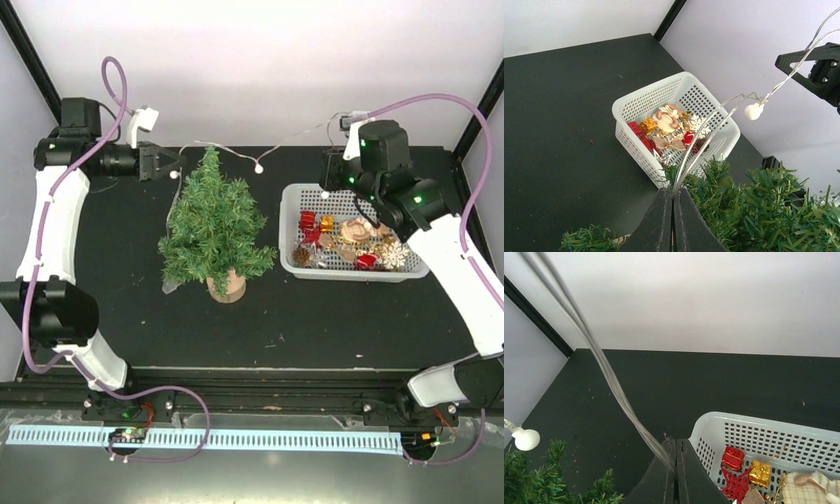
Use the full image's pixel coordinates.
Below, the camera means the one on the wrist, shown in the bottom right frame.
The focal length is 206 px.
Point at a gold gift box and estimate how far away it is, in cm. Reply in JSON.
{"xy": [760, 473], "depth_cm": 35.9}
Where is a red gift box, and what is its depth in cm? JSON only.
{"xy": [733, 458], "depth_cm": 39.0}
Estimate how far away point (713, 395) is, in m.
0.531
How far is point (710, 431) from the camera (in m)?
0.394
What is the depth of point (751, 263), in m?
0.385
